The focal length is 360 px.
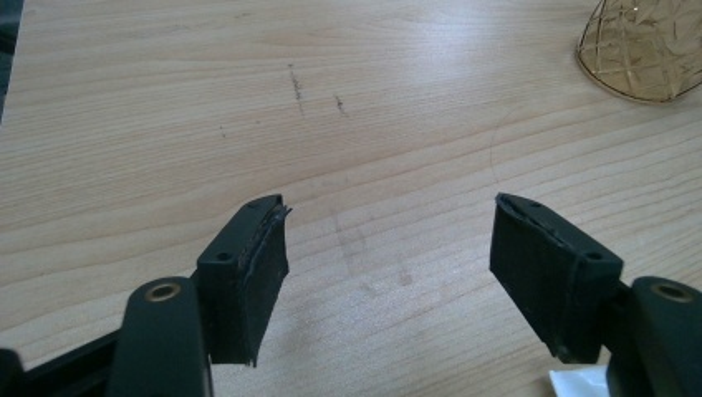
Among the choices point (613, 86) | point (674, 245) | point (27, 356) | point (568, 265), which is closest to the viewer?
point (568, 265)

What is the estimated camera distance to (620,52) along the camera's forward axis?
20.4 cm

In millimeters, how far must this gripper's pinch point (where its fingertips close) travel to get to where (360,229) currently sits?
48

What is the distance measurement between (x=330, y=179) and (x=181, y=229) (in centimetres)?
7.0

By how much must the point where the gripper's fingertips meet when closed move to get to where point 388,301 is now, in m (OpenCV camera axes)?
(0.005, 0.034, 0.032)

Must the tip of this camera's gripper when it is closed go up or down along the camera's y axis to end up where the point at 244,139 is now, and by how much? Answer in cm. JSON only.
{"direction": "up", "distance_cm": 3.8}

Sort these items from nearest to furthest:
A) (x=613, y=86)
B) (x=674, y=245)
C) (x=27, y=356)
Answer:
(x=27, y=356) < (x=674, y=245) < (x=613, y=86)

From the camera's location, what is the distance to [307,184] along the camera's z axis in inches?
6.75

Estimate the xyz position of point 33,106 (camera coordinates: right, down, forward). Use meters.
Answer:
(-0.168, -0.049, 0.188)

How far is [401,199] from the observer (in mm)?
169

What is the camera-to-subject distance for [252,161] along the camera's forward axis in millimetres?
177

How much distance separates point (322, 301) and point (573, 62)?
0.214 metres

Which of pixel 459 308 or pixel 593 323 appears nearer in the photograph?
pixel 593 323

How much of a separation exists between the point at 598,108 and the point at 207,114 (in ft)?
0.718

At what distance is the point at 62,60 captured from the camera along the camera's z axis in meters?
0.206

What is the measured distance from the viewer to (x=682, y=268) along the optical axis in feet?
0.516

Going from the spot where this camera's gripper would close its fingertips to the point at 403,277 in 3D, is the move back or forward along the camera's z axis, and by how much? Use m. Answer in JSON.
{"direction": "forward", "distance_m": 0.037}

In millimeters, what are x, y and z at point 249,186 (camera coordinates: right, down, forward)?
(-48, -6, 170)

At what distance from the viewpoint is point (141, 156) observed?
176 millimetres

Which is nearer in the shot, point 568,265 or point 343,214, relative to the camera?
point 568,265

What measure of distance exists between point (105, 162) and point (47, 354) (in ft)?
0.282

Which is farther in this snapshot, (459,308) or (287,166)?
(287,166)

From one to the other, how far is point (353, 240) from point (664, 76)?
7.72 inches

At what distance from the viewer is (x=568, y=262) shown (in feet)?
0.234

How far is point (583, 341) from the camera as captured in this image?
7.3 cm

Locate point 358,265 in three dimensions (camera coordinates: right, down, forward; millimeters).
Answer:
(3, 28, 152)

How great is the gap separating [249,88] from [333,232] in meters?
0.100
